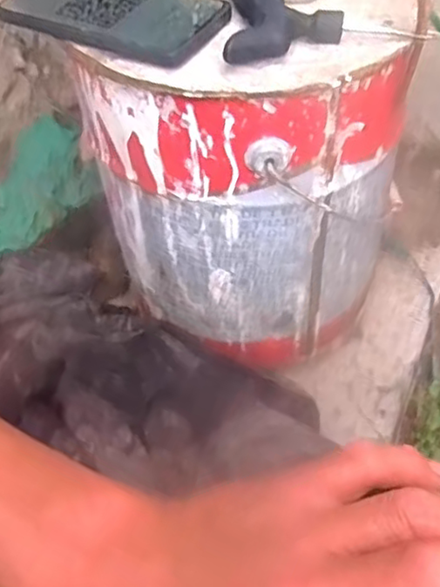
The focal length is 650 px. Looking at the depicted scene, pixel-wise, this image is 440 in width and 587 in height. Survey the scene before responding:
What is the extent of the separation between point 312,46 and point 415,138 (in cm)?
40.4

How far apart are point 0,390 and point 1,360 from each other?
0.03 metres

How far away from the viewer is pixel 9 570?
0.23 meters

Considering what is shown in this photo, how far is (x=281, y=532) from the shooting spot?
225 mm

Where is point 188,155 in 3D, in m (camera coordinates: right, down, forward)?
(-0.022, -0.098, 0.470)

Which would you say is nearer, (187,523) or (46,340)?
(187,523)

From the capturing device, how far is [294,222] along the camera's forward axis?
20.32 inches

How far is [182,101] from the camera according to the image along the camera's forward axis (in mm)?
436

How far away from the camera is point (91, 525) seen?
0.24 meters

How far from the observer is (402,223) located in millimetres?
811

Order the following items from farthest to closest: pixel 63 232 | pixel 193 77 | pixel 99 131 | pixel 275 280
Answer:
pixel 63 232 > pixel 275 280 > pixel 99 131 > pixel 193 77

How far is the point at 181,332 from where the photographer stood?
26.02 inches

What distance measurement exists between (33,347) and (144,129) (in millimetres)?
339

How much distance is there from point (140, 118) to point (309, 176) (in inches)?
5.04

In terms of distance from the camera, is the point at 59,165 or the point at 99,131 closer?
the point at 99,131

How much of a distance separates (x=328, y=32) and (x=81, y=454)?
42.3 cm

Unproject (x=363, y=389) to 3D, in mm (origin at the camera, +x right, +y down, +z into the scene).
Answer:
(152, 102, 683)

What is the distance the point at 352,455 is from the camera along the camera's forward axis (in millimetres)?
245

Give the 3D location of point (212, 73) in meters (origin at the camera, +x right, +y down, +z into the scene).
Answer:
(-0.005, -0.143, 0.433)

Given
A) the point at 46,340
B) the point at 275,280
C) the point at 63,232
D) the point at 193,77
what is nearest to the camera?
the point at 193,77

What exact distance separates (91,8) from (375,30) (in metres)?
0.20

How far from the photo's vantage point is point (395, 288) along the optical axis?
75.7 centimetres
